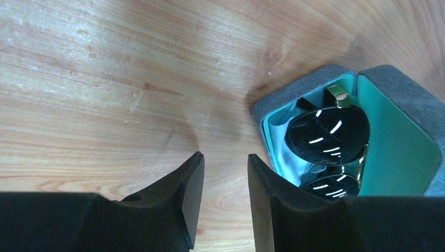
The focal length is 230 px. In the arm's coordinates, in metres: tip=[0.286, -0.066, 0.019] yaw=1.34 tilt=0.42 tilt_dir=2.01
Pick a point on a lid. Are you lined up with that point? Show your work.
Lid: pixel (399, 137)
Spot straight below the gripper: (220, 145)
Gap right in the image ≈ 0.078 m
Gap up in the image ≈ 0.033 m
Image right, in the arm's axes = (cos(yaw), sin(yaw)) = (cos(1.34), sin(1.34)) = (0.229, 0.973)
Image up, in the arm's axes = (-sin(yaw), cos(yaw)) = (-0.973, 0.229)
Move = gap right × image right + gap up × image up = 0.078 × (0.229, 0.973) + 0.033 × (-0.973, 0.229) = (-0.014, 0.083) m
New position = tip + move = (0.286, -0.066) + (-0.014, 0.083) = (0.272, 0.017) m
Distance to move = √((-0.014)² + 0.083²) = 0.084 m
Lined up (within 0.02 m)? 0.084 ≥ 0.02, so no
